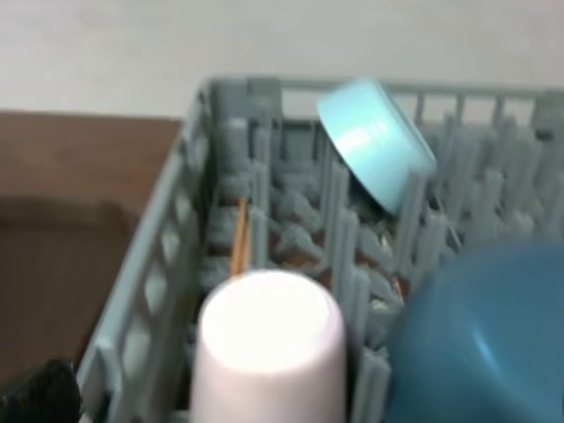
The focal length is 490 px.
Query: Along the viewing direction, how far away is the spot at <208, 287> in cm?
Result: 34.6 cm.
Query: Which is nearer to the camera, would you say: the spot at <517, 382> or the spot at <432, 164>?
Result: The spot at <517, 382>.
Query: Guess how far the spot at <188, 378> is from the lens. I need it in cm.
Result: 29.0 cm.
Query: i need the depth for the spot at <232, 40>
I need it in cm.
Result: 56.7 cm.
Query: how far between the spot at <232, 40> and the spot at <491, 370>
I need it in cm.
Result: 48.0 cm.
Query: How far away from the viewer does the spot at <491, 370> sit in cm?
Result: 18.5 cm.
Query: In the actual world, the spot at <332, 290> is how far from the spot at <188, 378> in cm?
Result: 10.7 cm.
